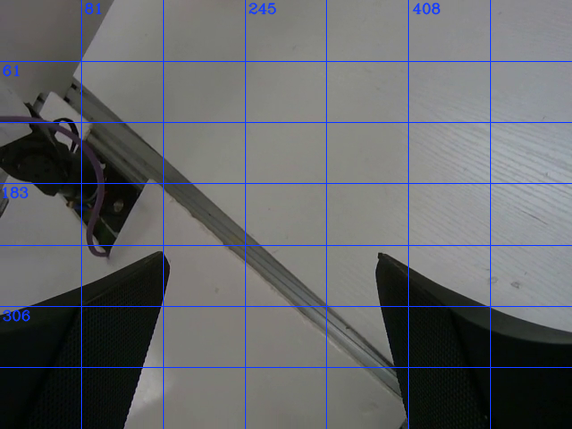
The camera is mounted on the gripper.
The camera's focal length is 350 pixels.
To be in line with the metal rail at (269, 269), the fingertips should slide 0.012 metres to the left.
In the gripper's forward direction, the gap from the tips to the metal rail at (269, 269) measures 0.106 metres.
